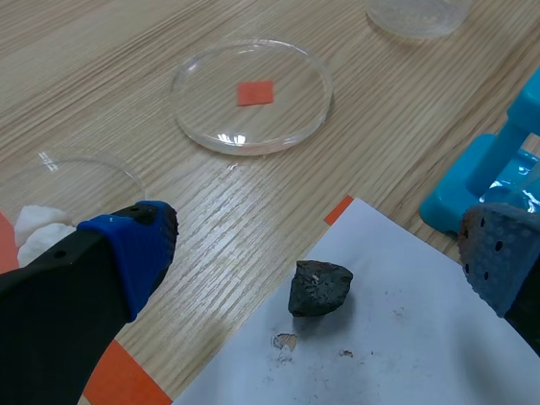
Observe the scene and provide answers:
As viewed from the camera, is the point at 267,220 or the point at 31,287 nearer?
the point at 31,287

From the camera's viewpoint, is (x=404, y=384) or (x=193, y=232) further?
(x=193, y=232)

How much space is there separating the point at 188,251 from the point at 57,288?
9.6 cm

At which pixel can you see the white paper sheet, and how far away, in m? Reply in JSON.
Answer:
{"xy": [435, 367], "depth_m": 0.135}

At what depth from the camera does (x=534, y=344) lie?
8.4 cm

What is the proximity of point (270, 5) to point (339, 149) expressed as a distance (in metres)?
0.14

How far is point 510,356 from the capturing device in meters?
0.14

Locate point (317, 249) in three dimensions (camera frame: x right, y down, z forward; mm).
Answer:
(21, 21, 164)

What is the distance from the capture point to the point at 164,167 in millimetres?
195

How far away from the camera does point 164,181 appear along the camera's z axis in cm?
19.0

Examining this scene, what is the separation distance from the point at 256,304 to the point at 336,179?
7.3 cm

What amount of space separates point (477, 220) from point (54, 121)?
8.60 inches

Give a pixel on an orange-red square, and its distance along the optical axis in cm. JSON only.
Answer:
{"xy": [252, 94], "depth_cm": 22.2}

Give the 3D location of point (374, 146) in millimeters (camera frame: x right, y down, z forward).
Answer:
(55, -29, 198)

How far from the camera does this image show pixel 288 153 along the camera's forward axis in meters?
0.20

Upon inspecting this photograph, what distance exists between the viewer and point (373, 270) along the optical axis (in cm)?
15.8

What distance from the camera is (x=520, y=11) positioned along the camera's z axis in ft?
0.87

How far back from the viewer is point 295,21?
0.868 ft
